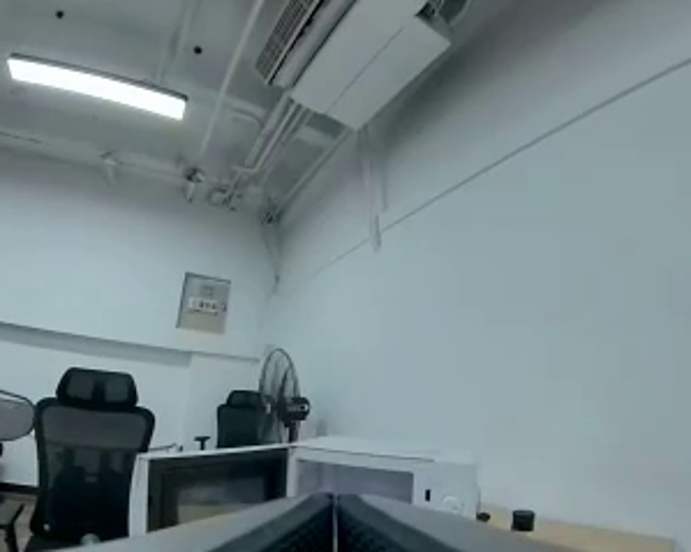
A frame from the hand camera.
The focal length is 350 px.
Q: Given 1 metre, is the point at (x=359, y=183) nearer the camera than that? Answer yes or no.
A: No.
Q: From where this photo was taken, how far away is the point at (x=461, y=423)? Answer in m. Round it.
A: 1.3 metres.
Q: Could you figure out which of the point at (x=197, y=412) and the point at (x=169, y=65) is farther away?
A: The point at (x=197, y=412).
